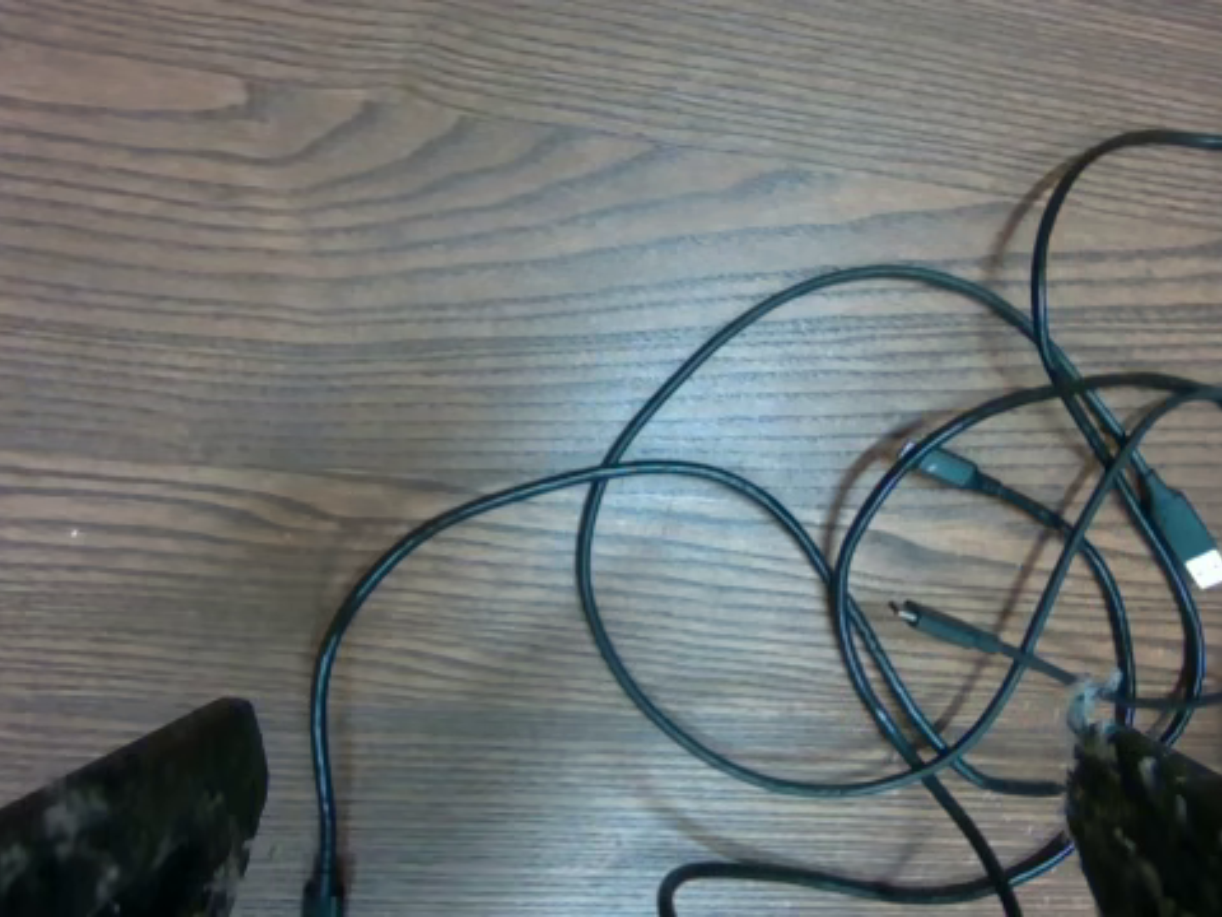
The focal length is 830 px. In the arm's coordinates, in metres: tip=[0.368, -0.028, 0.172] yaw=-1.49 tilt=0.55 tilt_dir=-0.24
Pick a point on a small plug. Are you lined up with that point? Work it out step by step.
Small plug: at (1177, 520)
Where the gripper would land: (573, 594)
Gap right in the picture ≈ 0.220 m
Gap up in the picture ≈ 0.025 m
Picture right, in the arm's axes = (cos(yaw), sin(yaw)) = (cos(-1.49), sin(-1.49)) = (0.081, -0.997)
Picture up, in the arm's axes = (-sin(yaw), cos(yaw)) = (0.997, 0.081)
Move = gap right × picture right + gap up × picture up = 0.220 × (0.081, -0.997) + 0.025 × (0.997, 0.081) = (0.043, -0.217) m
New position = tip + move = (0.368, -0.028) + (0.043, -0.217) = (0.411, -0.245) m
Distance to move = √(0.043² + (-0.217)²) = 0.221 m
Lined up (within 0.02 m)? 0.221 ≥ 0.02, so no
